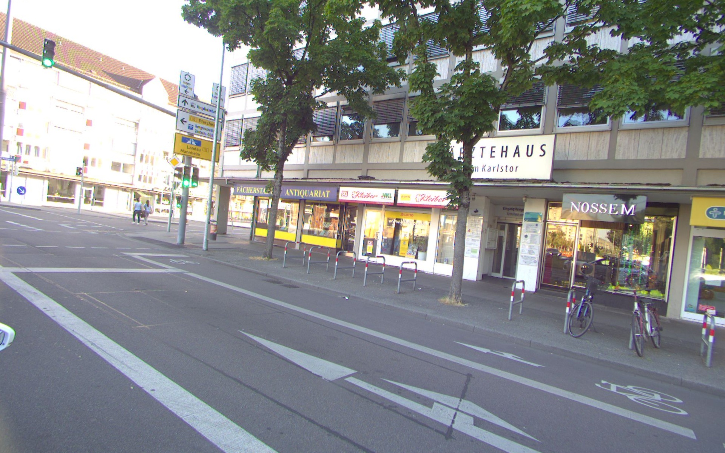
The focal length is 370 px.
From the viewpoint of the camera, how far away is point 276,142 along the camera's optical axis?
624 inches

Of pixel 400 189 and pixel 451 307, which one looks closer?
pixel 451 307

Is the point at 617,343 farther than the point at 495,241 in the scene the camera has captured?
No

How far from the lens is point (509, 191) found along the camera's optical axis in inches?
442

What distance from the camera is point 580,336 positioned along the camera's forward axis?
6849 millimetres

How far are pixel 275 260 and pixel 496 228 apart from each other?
8.81 m

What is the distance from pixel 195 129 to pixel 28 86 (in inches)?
1734

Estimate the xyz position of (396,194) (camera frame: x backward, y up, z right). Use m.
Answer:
(-15.19, 1.65, 1.31)

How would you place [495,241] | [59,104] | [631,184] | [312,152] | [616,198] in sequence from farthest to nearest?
[59,104] > [312,152] > [495,241] > [631,184] > [616,198]

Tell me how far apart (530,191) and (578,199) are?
1.25 metres

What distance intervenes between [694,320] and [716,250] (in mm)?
5429

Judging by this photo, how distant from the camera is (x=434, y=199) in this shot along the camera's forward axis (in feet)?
41.0

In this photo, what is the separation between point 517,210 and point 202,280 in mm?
11485

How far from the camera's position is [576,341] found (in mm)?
6781

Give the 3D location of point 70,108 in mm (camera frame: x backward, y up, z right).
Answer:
(-47428, 15667, -37372)

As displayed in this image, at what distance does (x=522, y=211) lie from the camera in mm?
14377

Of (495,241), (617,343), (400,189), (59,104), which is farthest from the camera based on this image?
(59,104)

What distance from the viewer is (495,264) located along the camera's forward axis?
51.8 ft

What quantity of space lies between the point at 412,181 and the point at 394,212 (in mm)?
2735

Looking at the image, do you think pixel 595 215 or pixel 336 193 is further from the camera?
pixel 336 193

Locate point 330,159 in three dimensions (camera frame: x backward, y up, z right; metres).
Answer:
(-17.41, 3.48, -1.59)

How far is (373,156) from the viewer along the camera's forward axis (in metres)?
16.0

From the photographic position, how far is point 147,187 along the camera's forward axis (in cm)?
5584
